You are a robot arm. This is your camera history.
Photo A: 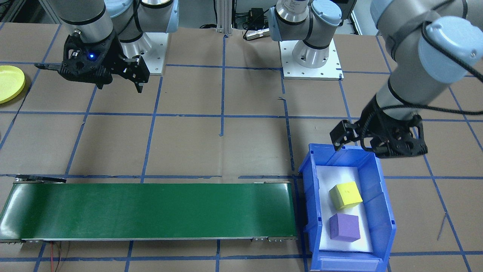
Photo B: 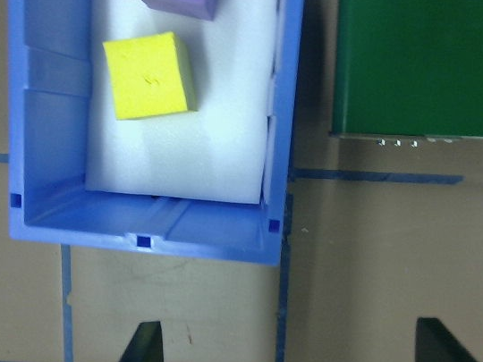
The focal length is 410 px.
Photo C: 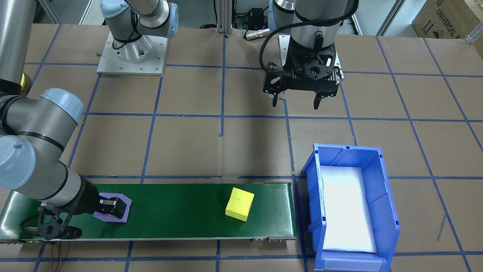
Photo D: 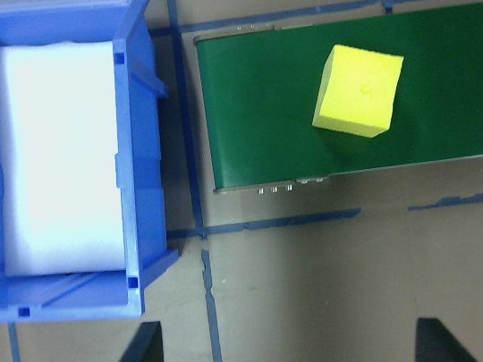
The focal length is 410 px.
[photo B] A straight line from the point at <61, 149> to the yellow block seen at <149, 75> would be 103 mm long.
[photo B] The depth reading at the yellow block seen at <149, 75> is 341 mm.
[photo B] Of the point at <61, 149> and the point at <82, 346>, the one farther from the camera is the point at <82, 346>.
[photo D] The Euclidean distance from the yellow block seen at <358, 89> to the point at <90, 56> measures 288 mm.
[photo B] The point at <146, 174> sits 402 mm from the camera.
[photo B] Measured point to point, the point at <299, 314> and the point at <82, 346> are 250 mm apart.
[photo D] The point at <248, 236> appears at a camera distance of 473 mm.
